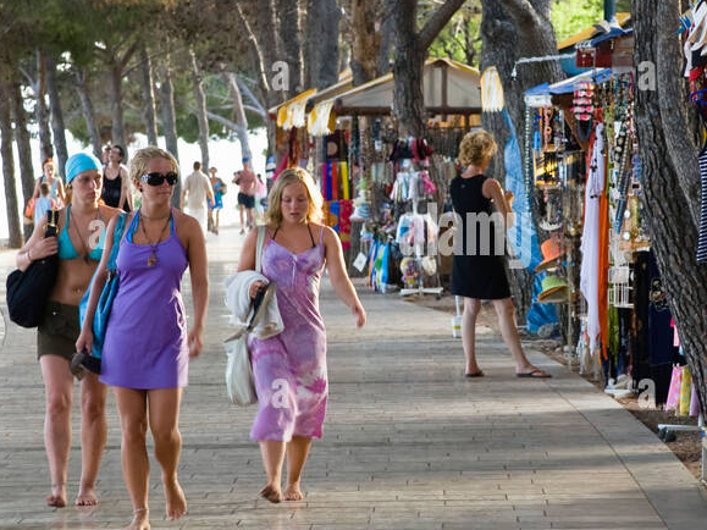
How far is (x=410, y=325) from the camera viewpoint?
19.6 m

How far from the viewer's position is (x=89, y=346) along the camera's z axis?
27.3 ft

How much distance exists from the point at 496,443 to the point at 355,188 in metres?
19.1

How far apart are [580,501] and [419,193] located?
14.5 meters

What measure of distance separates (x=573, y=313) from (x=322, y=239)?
277 inches

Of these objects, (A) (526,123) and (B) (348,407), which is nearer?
(B) (348,407)

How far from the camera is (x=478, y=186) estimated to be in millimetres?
14157

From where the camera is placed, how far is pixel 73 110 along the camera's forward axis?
7447 cm

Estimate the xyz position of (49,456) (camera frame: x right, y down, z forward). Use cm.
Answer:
(-149, 94, 889)

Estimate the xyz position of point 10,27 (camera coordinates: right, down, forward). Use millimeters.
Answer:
(-6379, -4423, 33882)

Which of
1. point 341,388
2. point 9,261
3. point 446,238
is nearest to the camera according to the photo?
point 341,388

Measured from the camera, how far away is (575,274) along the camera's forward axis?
14968 millimetres

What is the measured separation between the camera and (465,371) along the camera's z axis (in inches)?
573

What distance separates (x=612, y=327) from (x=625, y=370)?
1.88ft

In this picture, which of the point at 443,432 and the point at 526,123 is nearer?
the point at 443,432

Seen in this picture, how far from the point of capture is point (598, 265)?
1228cm

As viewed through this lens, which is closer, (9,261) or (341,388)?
(341,388)

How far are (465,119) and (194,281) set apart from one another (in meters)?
18.6

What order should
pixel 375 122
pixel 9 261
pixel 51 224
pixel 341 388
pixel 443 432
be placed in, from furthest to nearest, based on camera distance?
pixel 9 261 > pixel 375 122 > pixel 341 388 > pixel 443 432 > pixel 51 224

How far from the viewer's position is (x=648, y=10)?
9979 mm

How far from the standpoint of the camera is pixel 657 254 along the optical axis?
33.8ft

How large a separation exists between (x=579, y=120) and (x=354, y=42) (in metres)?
16.0

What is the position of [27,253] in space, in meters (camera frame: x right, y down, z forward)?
(-1.58, -0.06, 8.79)
